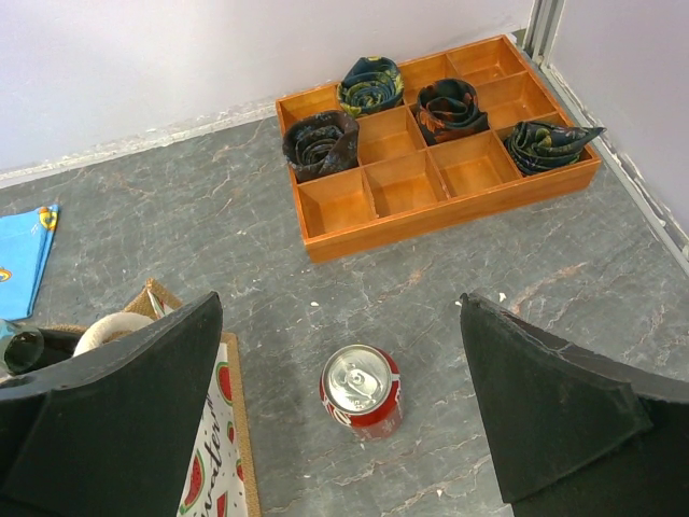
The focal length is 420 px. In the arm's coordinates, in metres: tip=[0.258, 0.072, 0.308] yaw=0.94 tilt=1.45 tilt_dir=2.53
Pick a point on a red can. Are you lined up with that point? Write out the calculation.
Red can: at (360, 390)
Where the gripper would land if lowered straight down: (390, 421)
Offset right in the picture: about -0.019 m
Offset up in the picture: about 0.018 m
Picture right, in the arm's axes = (cos(yaw), sin(yaw)) = (cos(0.94), sin(0.94)) = (0.590, 0.808)
Picture up, in the arm's axes = (-sin(yaw), cos(yaw)) = (-0.808, 0.590)
Move = offset right * picture right + offset up * picture up = -0.019 * (0.590, 0.808) + 0.018 * (-0.808, 0.590) = (-0.026, -0.005) m
New position = tip + move = (0.258, 0.072) + (-0.026, -0.005) = (0.232, 0.067) m
Distance to move = sqrt((-0.026)^2 + (-0.005)^2) = 0.026 m
Lined up (within 0.02 m)? 0.026 >= 0.02, so no
